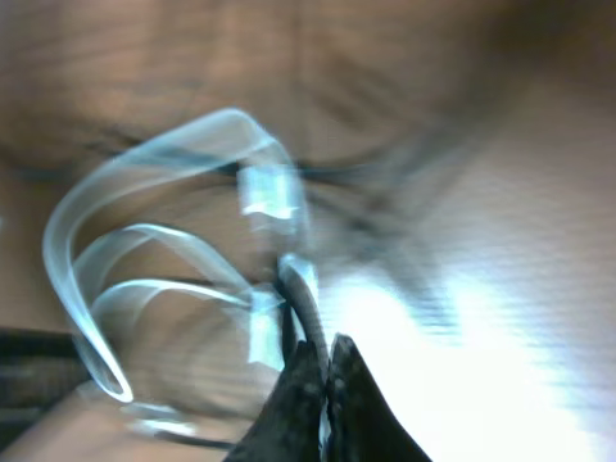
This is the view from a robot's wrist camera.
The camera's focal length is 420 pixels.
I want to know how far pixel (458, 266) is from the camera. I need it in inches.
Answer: 6.9 inches
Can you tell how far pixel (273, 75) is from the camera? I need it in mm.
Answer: 183 millimeters
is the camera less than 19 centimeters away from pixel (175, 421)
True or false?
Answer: false
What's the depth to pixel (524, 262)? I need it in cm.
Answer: 16.5 centimeters
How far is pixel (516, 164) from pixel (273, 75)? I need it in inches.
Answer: 4.2 inches
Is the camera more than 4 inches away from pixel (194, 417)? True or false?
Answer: true
